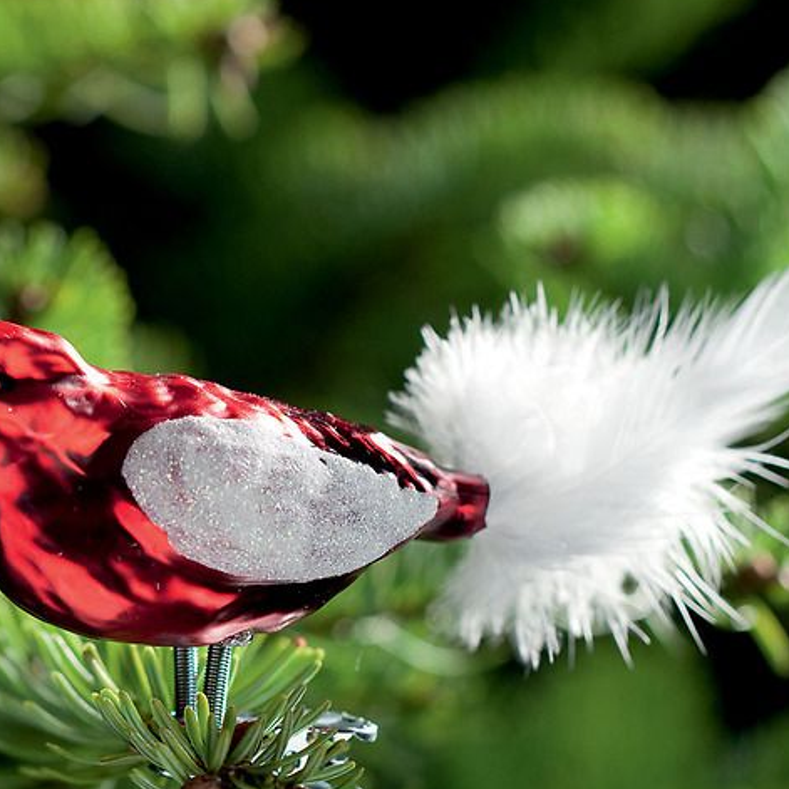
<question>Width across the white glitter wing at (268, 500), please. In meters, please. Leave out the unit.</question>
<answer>0.021</answer>
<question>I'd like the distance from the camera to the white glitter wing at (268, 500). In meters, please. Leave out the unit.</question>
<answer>0.307</answer>
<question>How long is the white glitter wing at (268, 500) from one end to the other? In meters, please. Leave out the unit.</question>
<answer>0.041</answer>
